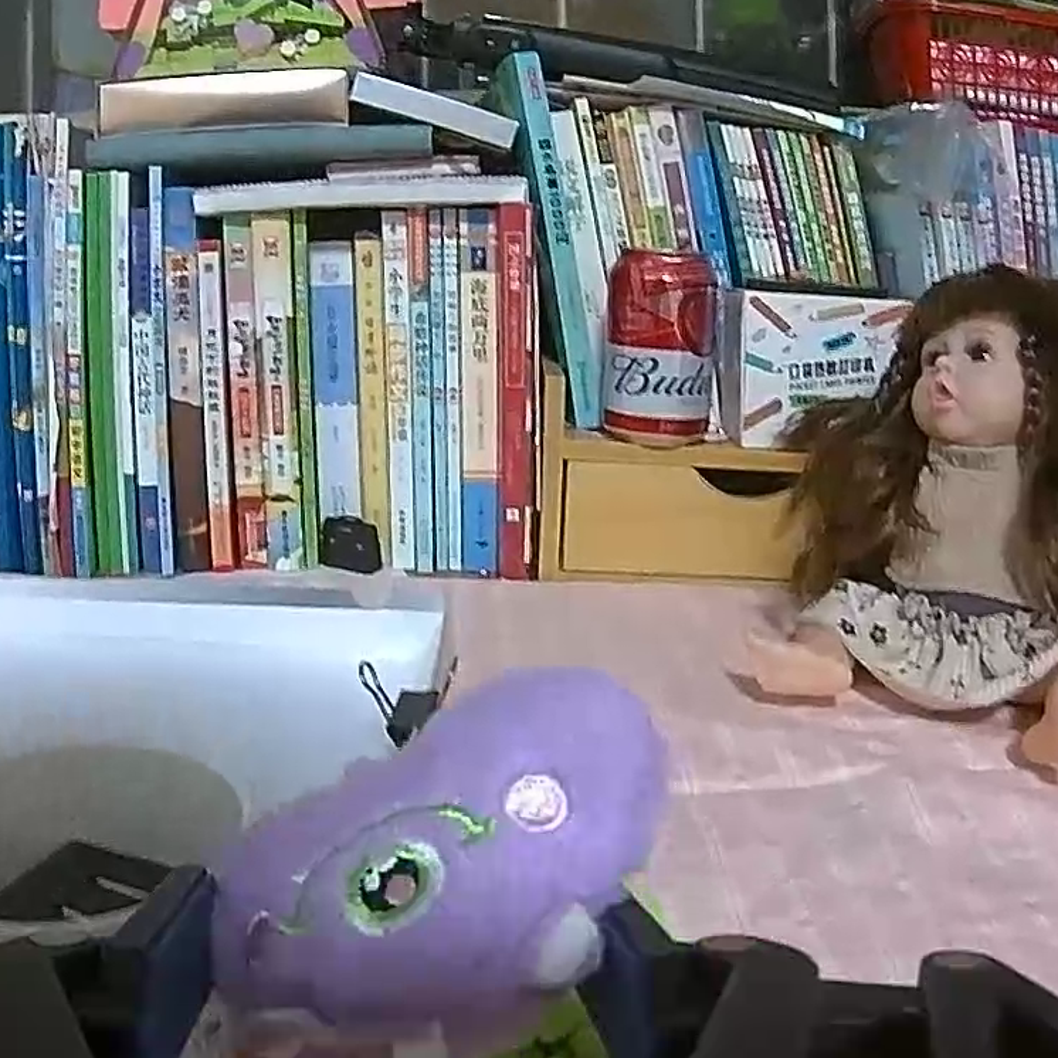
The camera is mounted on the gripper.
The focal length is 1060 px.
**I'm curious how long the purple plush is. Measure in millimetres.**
That's around 65 millimeters.

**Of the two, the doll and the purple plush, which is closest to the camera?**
Looks like the purple plush.

